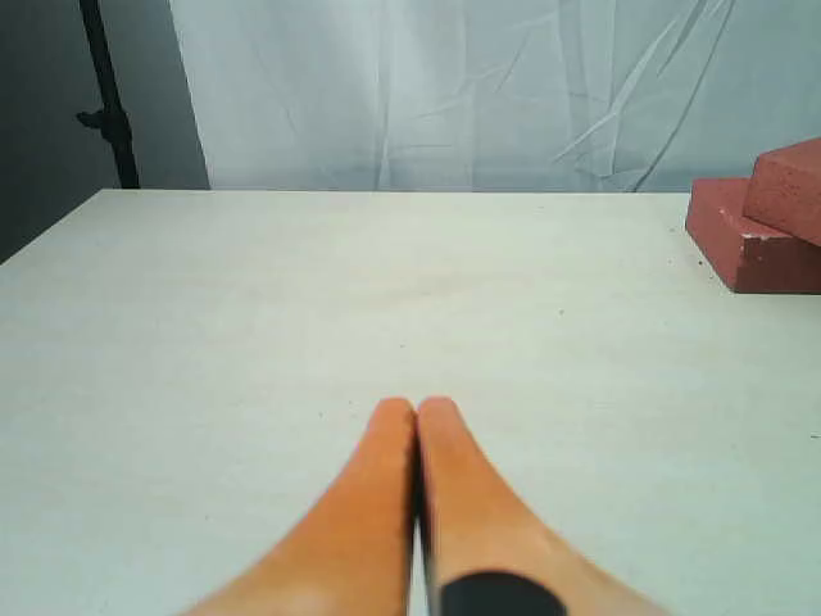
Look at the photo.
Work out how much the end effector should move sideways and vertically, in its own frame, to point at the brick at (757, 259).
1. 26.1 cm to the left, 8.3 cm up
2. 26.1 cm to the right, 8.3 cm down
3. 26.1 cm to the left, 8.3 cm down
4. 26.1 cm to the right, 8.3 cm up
2.
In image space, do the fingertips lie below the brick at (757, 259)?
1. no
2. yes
2.
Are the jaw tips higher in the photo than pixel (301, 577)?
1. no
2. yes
2.
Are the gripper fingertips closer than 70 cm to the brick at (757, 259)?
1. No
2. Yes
2.
